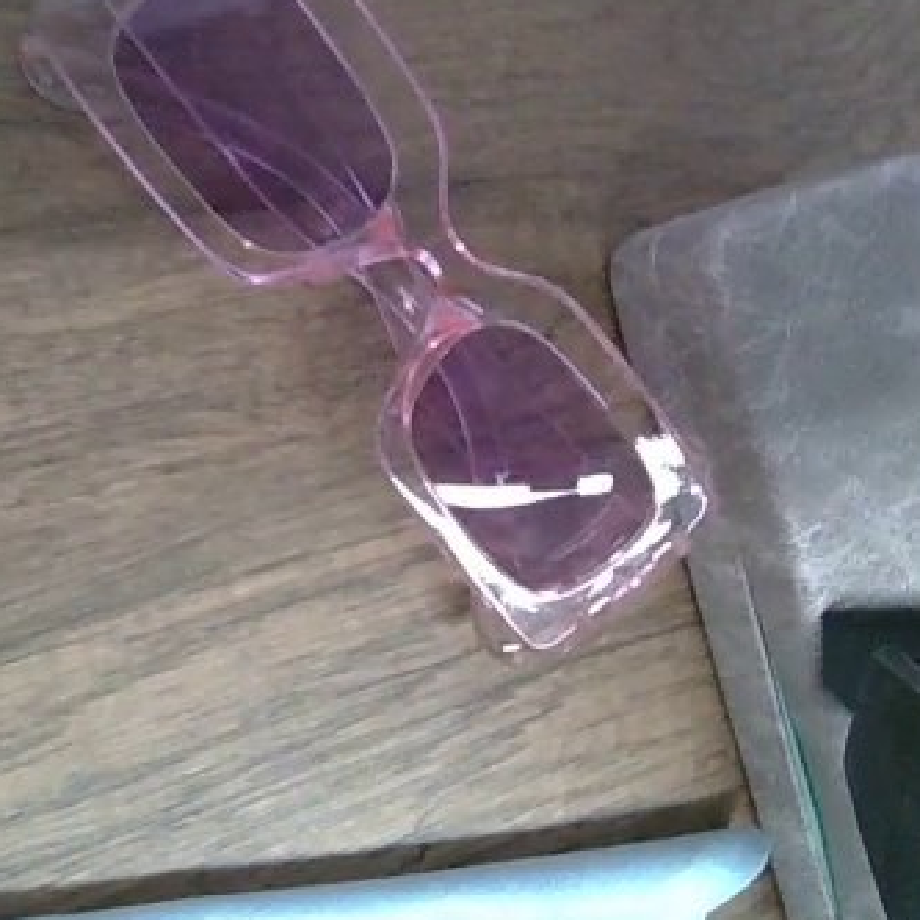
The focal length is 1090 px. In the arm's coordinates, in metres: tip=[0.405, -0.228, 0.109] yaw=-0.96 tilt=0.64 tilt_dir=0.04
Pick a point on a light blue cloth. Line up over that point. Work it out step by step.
Light blue cloth: at (587, 915)
Where the gripper would land: (144, 581)
Error right in the picture ≈ 0.084 m
Error up in the picture ≈ -0.068 m
Picture right, in the arm's axes = (cos(yaw), sin(yaw)) = (cos(-0.96), sin(-0.96)) = (0.574, -0.819)
Picture up, in the arm's axes = (-sin(yaw), cos(yaw)) = (0.819, 0.574)
Move = error right × picture right + error up × picture up = 0.084 × (0.574, -0.819) + (-0.068) × (0.819, 0.574) = (-0.007, -0.108) m
Target = tip + move = (0.405, -0.228) + (-0.007, -0.108) = (0.398, -0.336) m
Length of the move = √((-0.007)² + (-0.108)²) = 0.108 m
Already lined up (within 0.02 m)? 0.108 ≥ 0.02, so no
